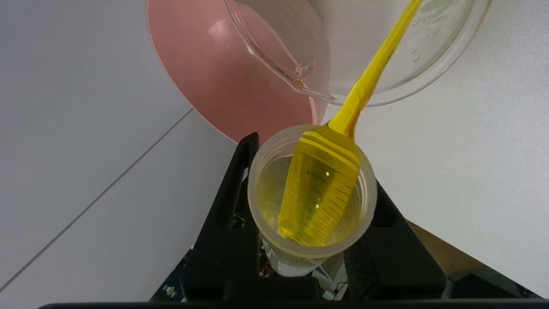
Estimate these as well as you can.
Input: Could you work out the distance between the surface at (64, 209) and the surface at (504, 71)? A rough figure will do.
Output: 403 mm
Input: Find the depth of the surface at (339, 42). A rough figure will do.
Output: 219 mm
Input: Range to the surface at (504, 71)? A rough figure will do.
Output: 163 mm
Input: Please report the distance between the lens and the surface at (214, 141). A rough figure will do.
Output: 507 mm
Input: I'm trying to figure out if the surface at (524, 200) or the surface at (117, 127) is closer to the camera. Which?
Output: The surface at (524, 200)
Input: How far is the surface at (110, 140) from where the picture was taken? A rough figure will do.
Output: 308 mm
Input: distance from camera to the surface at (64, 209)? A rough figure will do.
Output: 298 mm
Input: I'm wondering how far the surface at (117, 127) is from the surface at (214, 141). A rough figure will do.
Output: 211 mm
